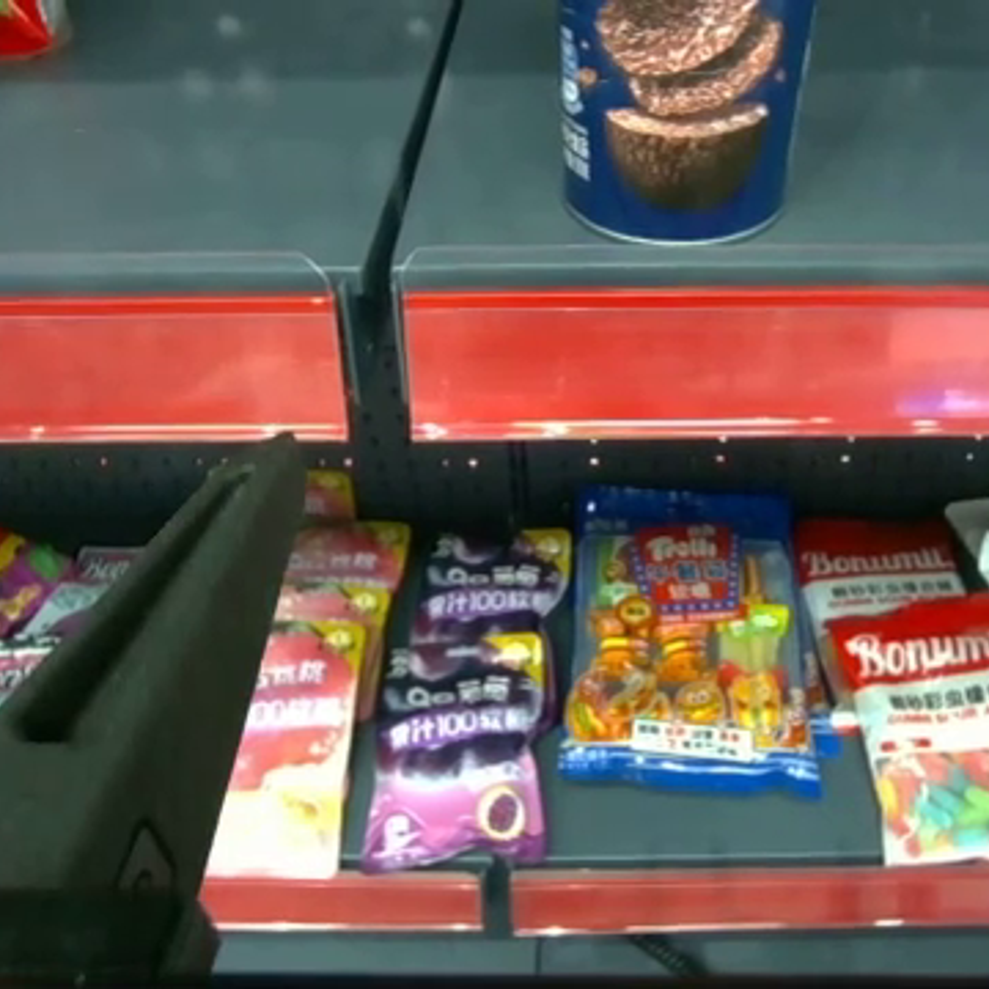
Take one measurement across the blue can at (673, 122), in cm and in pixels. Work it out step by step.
Real span ≈ 6.7 cm
Endpoints: (564, 122), (792, 122)
Span in the image = 792 - 564 = 228 px
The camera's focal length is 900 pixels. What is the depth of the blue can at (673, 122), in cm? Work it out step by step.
Depth = focal length * real span / span in the image = 900 * 6.7 / 228 = 26.4 cm
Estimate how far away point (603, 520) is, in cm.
66.8
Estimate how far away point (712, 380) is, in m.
0.288
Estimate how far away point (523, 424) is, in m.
0.293
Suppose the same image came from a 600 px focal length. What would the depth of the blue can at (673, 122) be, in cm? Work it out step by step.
Depth = focal length * real span / span in the image = 600 * 6.7 / 228 = 17.6 cm
